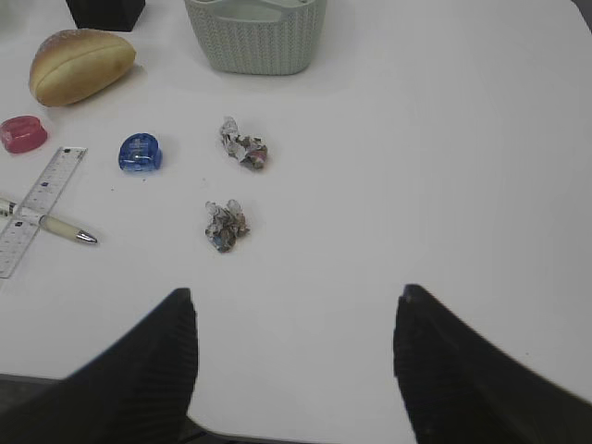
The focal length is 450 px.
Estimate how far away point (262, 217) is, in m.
0.413
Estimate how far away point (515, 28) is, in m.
0.592
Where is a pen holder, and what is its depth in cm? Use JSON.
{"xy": [268, 37], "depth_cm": 48.1}
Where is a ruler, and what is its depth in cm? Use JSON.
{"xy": [19, 231], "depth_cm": 39.8}
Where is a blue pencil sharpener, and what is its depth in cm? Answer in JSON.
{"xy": [141, 154], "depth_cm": 43.6}
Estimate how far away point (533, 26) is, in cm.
59.4
